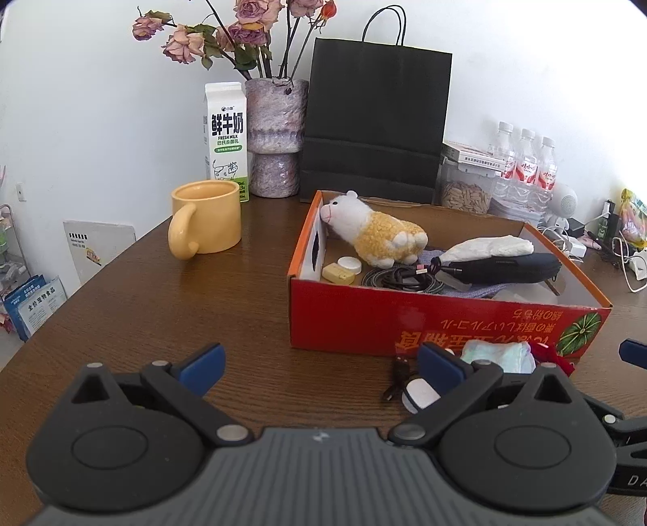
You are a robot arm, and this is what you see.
the dried pink roses near (x=242, y=24) further from lens than pixel (x=92, y=118)
True or false?

False

Under 40 centimeters from the camera, pixel (x=492, y=240)? True or false?

True

delta depth pixel (x=181, y=307) vs pixel (x=430, y=430)? Give it in cm.

22.2 centimeters

hey which is further back, pixel (x=137, y=106) or pixel (x=209, y=287)

Pixel (x=137, y=106)

At what distance from the camera does pixel (x=563, y=312) appear? Give it in cm.

20.2 centimeters

